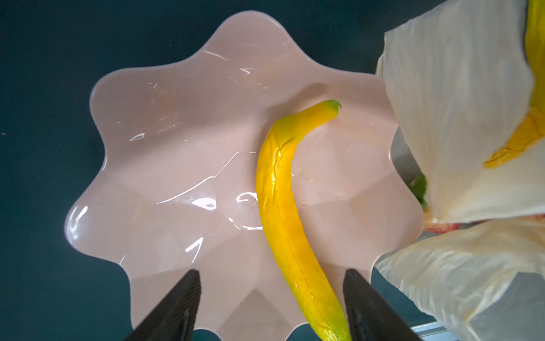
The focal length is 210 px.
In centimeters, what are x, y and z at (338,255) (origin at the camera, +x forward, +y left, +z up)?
(19.6, -6.3, -7.6)

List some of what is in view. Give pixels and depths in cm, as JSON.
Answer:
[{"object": "yellow toy banana", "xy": [286, 218], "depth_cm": 18.4}, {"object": "pink scalloped plate", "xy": [171, 167], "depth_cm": 17.5}]

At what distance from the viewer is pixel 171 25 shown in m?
0.171

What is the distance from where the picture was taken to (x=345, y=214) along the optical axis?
0.641 feet

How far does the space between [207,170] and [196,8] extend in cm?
12.7

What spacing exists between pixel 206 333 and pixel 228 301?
0.297ft

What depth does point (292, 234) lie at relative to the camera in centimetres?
18.4

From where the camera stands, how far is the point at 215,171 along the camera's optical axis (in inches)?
7.53

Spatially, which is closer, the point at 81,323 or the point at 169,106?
the point at 169,106

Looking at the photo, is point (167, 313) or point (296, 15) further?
point (296, 15)

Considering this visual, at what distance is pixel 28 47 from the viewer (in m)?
0.170

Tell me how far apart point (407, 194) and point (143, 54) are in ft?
0.793

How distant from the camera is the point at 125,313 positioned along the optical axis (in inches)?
9.41

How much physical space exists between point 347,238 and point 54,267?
0.309 metres

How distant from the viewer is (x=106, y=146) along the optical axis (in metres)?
0.140

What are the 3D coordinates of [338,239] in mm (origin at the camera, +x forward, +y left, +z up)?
(197, -63, -62)

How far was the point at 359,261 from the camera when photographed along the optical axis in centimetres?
18.6

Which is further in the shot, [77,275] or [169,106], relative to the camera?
[77,275]
